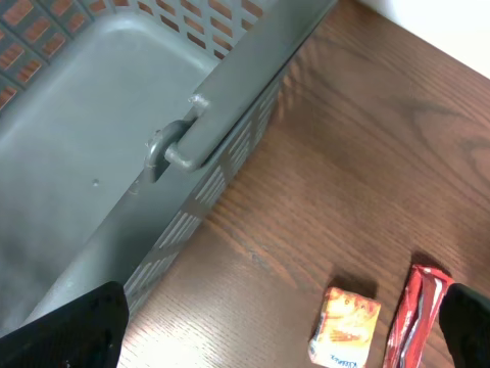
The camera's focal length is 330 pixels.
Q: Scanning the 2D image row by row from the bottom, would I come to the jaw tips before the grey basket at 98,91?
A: Yes.
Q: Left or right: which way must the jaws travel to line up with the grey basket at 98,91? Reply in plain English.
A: Relative to my fingers, the grey basket at 98,91 is on my left.
